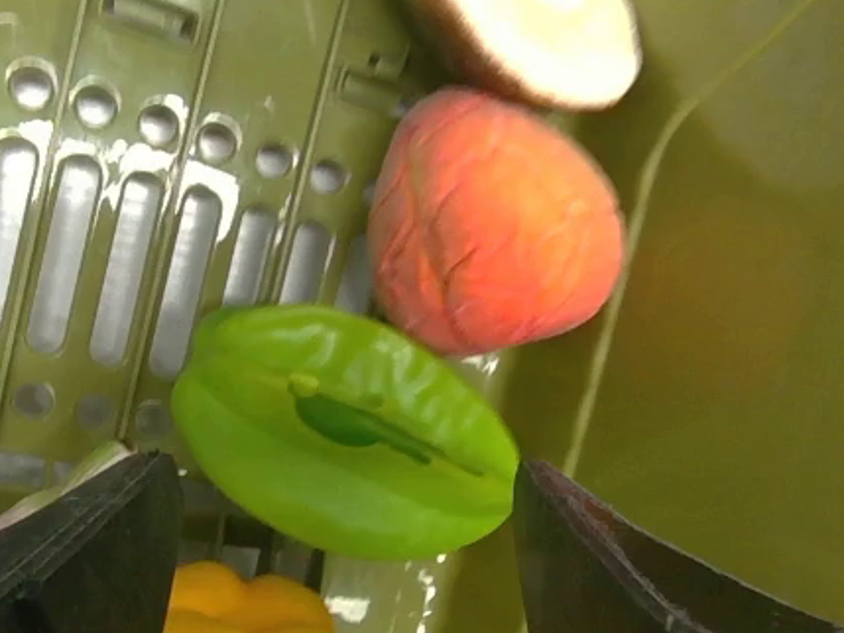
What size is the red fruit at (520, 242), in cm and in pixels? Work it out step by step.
Real span ≈ 6.3 cm
Endpoints: (375, 194), (616, 274)
Span in pixels = √((616 − 375)² + (274 − 194)²) = 254 px
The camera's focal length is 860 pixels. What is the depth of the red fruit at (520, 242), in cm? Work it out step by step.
Distance from the camera = focal length × real span / span in pixels = 860 × 6.3 / 254 = 21.3 cm
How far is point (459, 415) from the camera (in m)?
0.210
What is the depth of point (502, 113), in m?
0.199
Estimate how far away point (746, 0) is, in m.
0.196
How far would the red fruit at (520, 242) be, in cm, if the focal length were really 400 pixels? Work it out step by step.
Distance from the camera = focal length × real span / span in pixels = 400 × 6.3 / 254 = 9.9 cm
